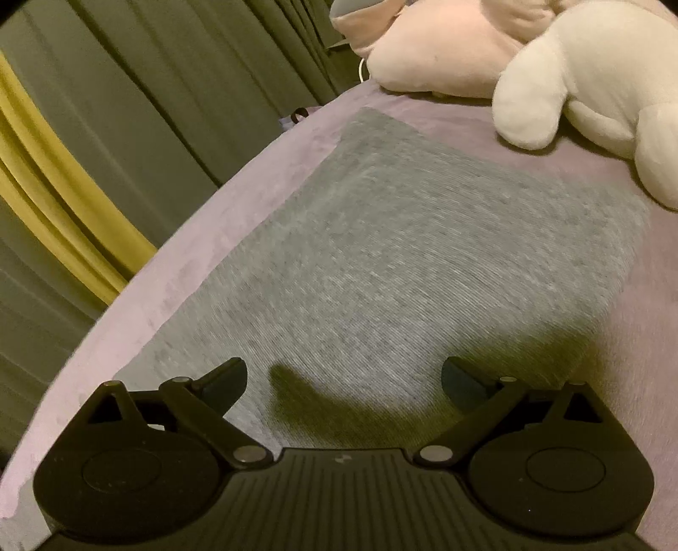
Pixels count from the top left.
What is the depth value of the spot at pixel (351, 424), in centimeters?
14.8 centimeters
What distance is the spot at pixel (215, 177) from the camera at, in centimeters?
99.3 centimeters
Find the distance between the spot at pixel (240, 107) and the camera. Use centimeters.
92.4 centimeters
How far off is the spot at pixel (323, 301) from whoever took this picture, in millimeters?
201 millimeters
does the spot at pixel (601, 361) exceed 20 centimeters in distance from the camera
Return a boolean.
false
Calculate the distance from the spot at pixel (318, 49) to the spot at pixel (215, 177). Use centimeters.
63.5 centimeters
